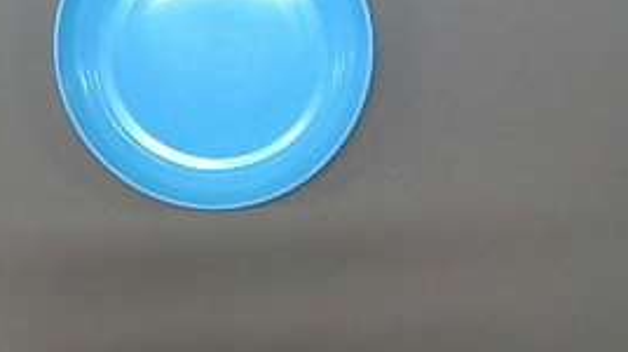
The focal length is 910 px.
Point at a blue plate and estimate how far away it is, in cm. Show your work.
Pixel: (216, 41)
Opposite edges: (57, 46), (371, 46)
Apparent size = 371 − 57 = 314 px
Physical size ≈ 19.4 cm
Distance from the camera = focal length × physical size ÷ apparent size = 910 × 19.4 ÷ 314 = 56.2 cm
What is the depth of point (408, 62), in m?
0.58
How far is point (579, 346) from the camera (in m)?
0.61
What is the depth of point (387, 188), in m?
0.60
